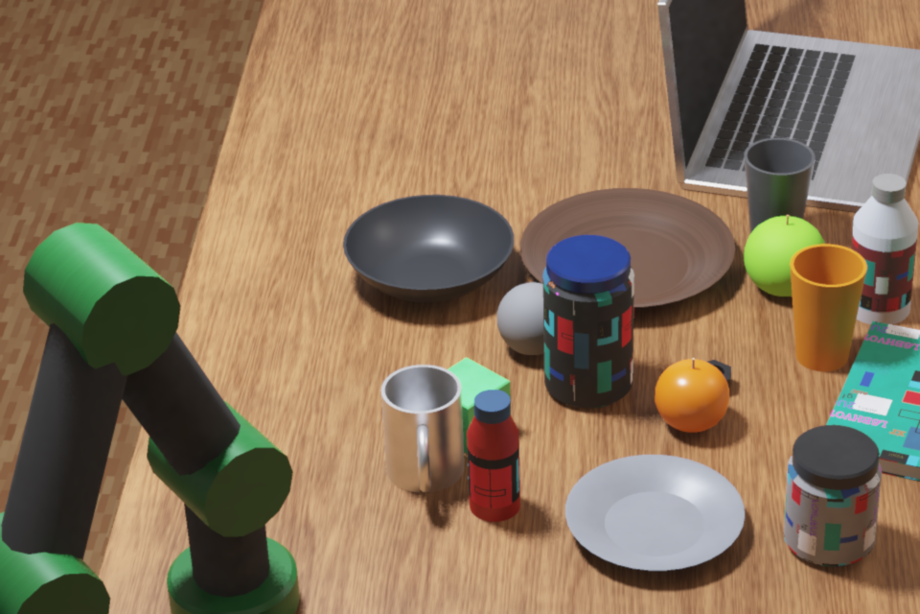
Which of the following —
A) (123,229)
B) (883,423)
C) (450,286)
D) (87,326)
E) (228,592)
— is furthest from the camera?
(123,229)

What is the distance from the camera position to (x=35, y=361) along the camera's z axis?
3673mm

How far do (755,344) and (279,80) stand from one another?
69.9 cm

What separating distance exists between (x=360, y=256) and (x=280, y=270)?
0.09m

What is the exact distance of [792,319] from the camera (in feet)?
7.32

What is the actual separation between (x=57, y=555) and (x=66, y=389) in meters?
0.12

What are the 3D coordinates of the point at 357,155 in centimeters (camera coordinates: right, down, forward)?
(-10.7, -15.8, 249.5)

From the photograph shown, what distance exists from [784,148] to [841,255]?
0.20 m

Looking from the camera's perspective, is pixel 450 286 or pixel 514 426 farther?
pixel 450 286

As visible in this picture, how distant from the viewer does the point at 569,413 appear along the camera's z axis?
2126 mm

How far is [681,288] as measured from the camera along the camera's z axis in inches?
89.14

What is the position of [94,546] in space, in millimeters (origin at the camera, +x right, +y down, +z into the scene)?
(-508, 332, 3312)

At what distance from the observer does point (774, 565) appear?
195.1 centimetres

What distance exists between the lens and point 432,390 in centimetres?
205.8

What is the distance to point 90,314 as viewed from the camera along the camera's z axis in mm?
1646

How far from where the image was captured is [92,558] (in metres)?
3.29

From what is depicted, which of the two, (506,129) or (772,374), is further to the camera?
(506,129)

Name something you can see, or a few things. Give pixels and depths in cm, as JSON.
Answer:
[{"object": "jar", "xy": [832, 495], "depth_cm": 190.0}, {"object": "mug", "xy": [423, 428], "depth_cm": 199.1}]
